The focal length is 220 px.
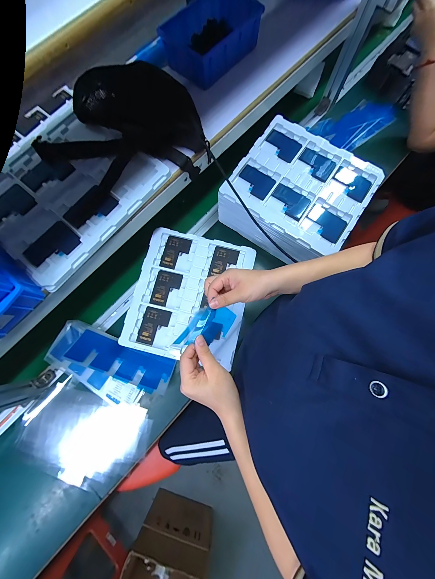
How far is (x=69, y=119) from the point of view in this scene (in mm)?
467

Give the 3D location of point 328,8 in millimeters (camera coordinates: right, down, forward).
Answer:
(280, -710, 549)

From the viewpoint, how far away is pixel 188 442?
0.554 meters

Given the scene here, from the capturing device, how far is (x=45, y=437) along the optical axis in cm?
53.9

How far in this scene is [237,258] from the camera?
582 mm

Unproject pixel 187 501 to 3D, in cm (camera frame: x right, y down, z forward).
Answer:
(-14.3, 101.7, 104.5)

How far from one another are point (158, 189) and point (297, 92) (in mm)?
684

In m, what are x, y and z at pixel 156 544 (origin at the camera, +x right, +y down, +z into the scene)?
(-0.232, 0.967, 0.826)

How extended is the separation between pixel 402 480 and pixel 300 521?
9.1 centimetres

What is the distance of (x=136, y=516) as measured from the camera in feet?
3.565

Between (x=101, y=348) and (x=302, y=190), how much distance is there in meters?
0.639

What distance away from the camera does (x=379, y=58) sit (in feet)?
2.263

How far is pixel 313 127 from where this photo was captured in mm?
739

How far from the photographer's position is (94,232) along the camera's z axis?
1.328 ft

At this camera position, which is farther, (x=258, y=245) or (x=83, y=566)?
(x=83, y=566)

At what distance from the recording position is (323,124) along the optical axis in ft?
2.412

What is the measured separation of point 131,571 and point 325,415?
128.8 cm

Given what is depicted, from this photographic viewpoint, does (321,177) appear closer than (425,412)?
No

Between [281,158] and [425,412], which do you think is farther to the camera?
[281,158]

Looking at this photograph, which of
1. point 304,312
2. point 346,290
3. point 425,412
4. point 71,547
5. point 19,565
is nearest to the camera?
point 425,412

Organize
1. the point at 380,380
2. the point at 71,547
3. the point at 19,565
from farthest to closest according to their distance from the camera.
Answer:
the point at 71,547, the point at 19,565, the point at 380,380

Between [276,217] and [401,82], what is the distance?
68.7cm

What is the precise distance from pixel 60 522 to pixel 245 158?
992 mm
